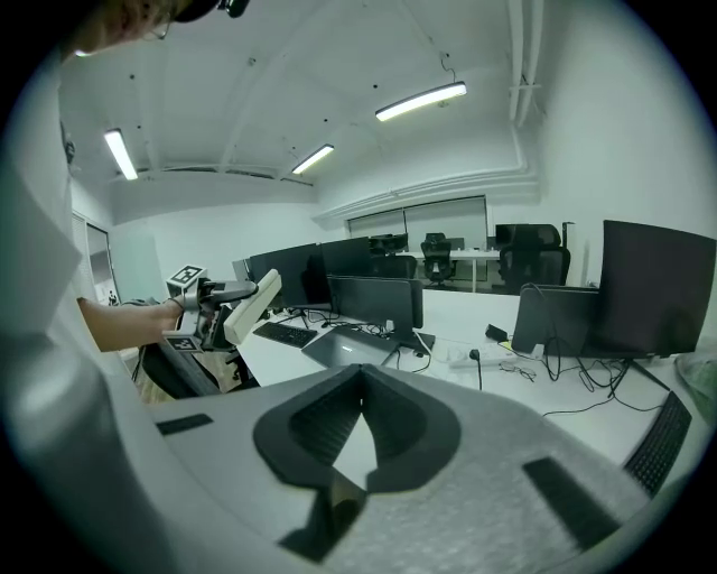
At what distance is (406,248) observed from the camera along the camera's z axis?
4.024 metres

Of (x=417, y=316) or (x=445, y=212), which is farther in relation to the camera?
(x=445, y=212)

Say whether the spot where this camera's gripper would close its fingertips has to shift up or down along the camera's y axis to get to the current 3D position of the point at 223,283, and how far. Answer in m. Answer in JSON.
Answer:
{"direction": "up", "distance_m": 0.053}

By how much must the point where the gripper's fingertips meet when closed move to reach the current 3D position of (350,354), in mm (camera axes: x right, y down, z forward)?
(-33, 238, 542)

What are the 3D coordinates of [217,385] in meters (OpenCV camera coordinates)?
(-0.842, 0.607, 0.732)

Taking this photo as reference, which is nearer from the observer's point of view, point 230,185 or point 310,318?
point 310,318

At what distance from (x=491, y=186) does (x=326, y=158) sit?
3.802 metres

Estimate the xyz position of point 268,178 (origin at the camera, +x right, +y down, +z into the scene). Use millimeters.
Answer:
(-2553, -2899, 3927)

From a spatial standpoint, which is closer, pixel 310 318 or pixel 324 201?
pixel 310 318

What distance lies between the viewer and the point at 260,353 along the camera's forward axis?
743 mm

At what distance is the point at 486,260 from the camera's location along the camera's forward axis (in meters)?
2.856

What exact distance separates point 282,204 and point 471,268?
4992 millimetres

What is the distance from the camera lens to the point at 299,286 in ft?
3.113

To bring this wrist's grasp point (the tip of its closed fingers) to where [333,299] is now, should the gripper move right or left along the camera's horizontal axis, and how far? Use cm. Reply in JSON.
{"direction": "left", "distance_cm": 16.1}

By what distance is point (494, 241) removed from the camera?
100.86 inches

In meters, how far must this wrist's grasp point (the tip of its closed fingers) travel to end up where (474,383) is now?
0.544

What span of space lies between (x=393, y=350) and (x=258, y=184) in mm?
5104

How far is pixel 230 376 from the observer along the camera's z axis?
154.2 centimetres

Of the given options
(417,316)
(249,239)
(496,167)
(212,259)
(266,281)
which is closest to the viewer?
(266,281)

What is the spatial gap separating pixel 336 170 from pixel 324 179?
59.0cm

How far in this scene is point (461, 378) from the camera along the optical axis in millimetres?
456

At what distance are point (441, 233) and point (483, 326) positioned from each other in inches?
89.50

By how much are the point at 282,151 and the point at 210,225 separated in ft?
7.725

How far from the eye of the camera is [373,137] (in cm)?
269.7

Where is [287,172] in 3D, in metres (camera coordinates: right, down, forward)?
(-1.911, -2.915, 3.774)

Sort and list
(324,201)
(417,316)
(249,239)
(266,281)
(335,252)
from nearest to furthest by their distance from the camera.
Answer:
(266,281)
(417,316)
(335,252)
(249,239)
(324,201)

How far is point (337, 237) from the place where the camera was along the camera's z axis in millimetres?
5157
